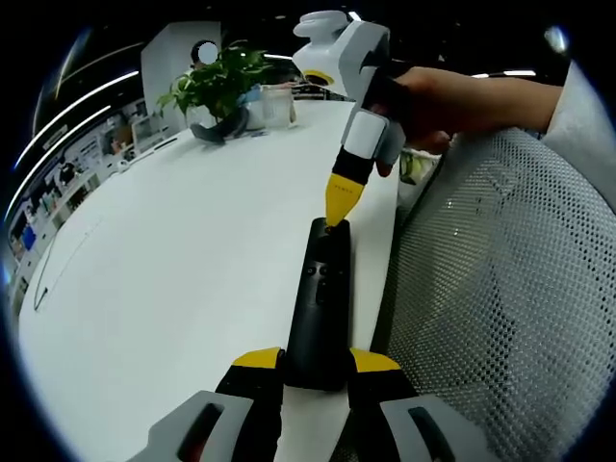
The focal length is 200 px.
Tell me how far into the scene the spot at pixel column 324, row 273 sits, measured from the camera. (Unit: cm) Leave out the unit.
14.5
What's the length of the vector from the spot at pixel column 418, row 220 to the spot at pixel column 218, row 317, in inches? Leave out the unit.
7.9
